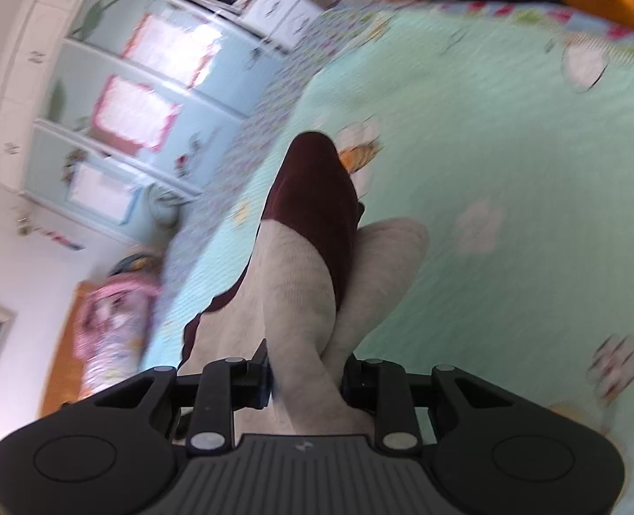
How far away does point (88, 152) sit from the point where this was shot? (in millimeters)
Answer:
1993 mm from the camera.
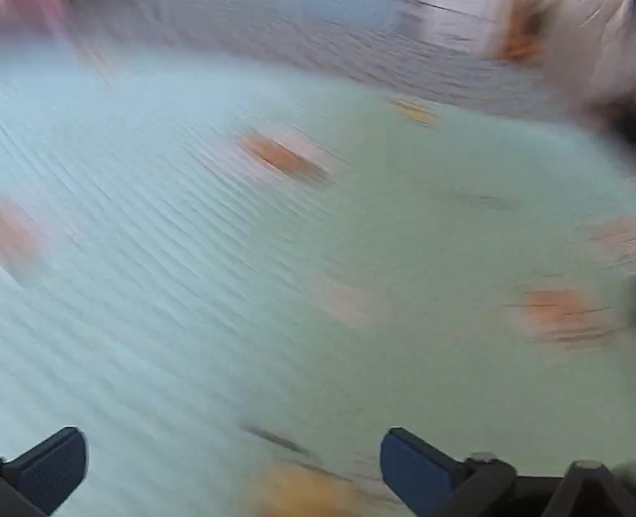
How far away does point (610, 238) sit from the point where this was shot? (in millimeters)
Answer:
648 mm from the camera.
